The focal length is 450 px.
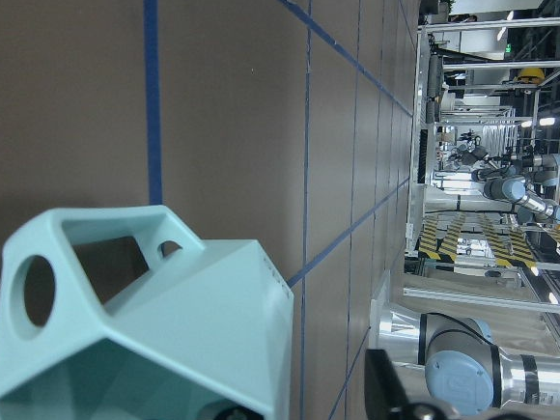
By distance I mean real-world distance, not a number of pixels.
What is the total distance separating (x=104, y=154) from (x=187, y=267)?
0.06m

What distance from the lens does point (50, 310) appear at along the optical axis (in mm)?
153

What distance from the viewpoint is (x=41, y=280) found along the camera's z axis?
0.490ft

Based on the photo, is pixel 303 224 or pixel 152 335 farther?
pixel 303 224

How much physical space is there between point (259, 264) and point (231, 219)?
11.5cm

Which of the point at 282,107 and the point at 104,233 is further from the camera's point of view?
the point at 282,107

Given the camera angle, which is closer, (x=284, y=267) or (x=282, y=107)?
(x=282, y=107)

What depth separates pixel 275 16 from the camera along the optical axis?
33.8 centimetres

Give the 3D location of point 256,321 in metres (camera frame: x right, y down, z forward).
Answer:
(-0.008, 0.037, 0.147)

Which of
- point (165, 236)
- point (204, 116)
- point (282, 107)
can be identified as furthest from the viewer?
point (282, 107)

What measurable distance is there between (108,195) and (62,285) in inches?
2.85

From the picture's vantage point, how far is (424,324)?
38.83 inches

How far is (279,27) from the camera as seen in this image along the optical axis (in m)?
0.35

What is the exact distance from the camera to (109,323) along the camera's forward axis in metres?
0.11

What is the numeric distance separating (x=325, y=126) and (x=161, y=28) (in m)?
0.31

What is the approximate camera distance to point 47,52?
150mm

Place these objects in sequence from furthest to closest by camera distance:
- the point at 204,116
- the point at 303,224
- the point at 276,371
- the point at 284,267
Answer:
the point at 303,224
the point at 284,267
the point at 204,116
the point at 276,371

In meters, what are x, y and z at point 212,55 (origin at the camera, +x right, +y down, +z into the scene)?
(-0.038, -0.087, 0.253)

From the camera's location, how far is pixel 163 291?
12.9 centimetres

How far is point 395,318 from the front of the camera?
3.295ft

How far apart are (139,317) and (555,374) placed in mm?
898

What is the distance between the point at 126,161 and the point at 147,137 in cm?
1.8

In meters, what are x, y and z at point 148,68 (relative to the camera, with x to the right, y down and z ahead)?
(-0.058, -0.063, 0.200)
